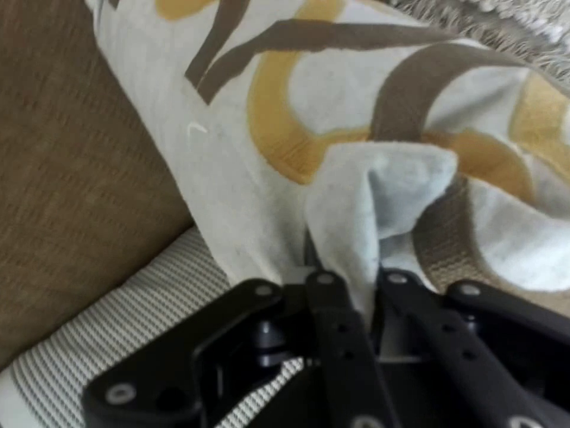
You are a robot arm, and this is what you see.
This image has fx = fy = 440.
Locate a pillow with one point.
(238, 183)
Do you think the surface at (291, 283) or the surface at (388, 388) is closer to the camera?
surface at (388, 388)
